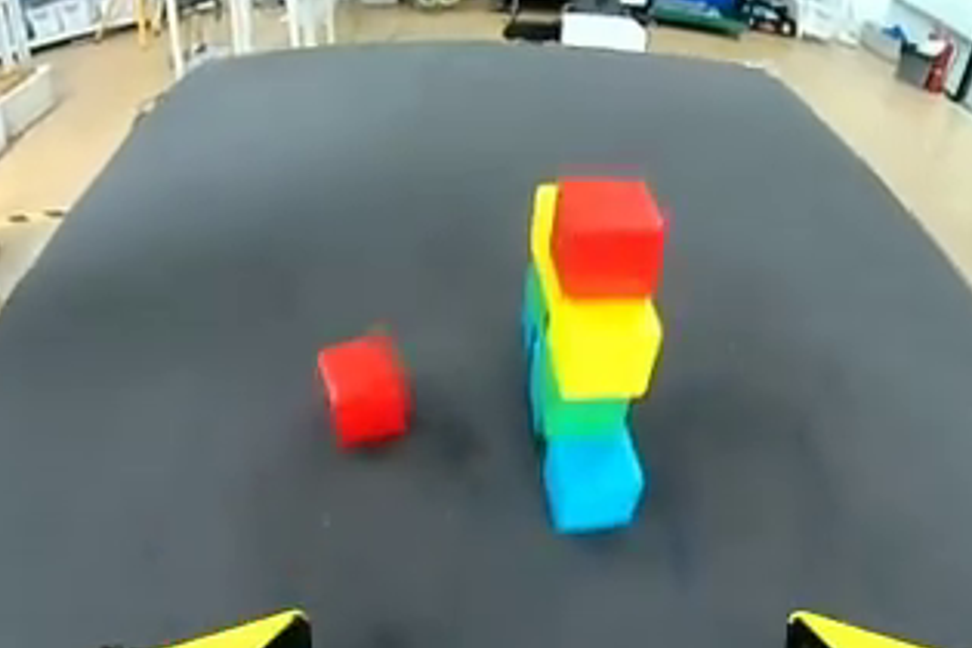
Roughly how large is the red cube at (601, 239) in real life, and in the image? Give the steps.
Real span: about 3.4 cm
Edge pixels: (553, 239), (664, 239)
Apparent span = 664 - 553 = 111 px
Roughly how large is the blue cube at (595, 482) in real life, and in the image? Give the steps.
Real span: about 3.5 cm
Edge pixels: (548, 489), (643, 476)
Apparent span = sqrt((643 - 548)^2 + (489 - 476)^2) = 96 px
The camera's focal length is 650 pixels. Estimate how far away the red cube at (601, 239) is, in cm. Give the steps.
Depth = focal length * real span / apparent span = 650 * 3.4 / 111 = 19.9 cm
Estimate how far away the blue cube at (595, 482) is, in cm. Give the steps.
Depth = focal length * real span / apparent span = 650 * 3.5 / 96 = 23.7 cm
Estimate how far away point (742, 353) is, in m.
0.341
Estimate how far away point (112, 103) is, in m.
2.204
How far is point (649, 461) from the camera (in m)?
0.285
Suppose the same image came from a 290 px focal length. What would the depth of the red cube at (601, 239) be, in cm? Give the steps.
Depth = focal length * real span / apparent span = 290 * 3.4 / 111 = 8.9 cm
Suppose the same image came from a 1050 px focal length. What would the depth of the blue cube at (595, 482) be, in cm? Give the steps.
Depth = focal length * real span / apparent span = 1050 * 3.5 / 96 = 38.3 cm
